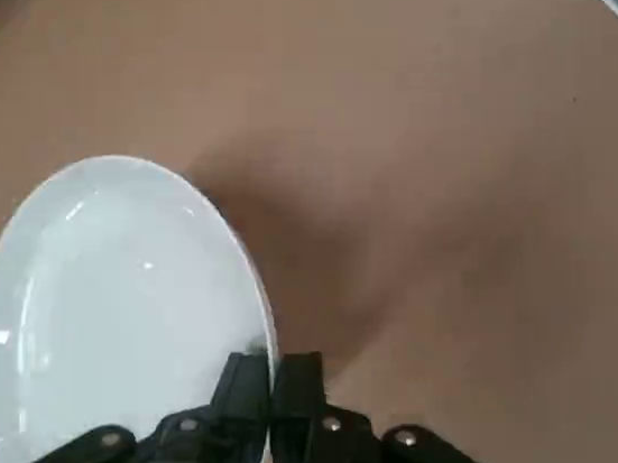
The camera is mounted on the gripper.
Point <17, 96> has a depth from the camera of 331 millimetres.
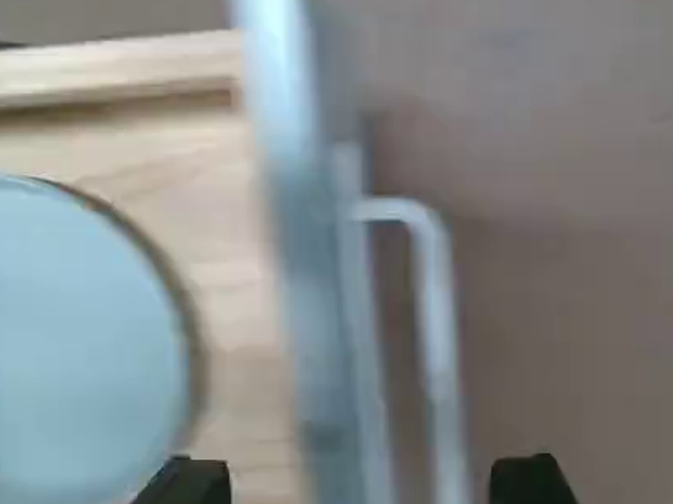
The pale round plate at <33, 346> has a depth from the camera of 332 millimetres.
